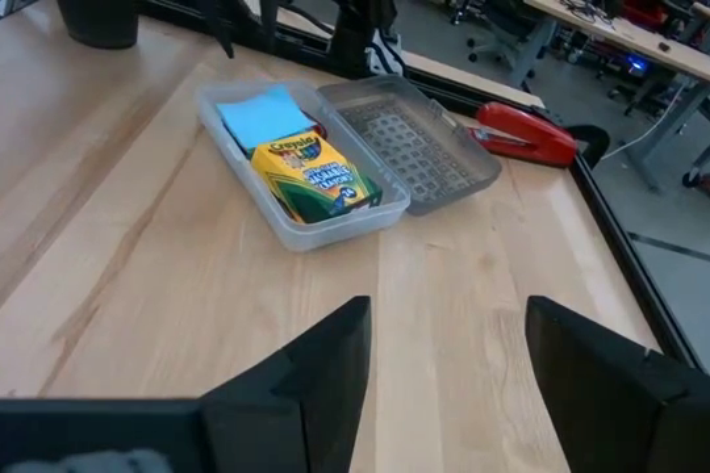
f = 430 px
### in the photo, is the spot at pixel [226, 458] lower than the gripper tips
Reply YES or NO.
YES.

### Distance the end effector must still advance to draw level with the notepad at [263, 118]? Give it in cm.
34.4

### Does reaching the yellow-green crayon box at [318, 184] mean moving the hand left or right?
left

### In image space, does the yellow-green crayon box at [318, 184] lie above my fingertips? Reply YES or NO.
YES.

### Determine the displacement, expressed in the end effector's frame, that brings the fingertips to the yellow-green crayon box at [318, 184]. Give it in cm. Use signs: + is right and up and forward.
(-8.6, -2.9, 26.2)

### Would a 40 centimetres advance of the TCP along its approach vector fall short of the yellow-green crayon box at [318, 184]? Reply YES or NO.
NO.

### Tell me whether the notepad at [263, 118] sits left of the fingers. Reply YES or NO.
YES.

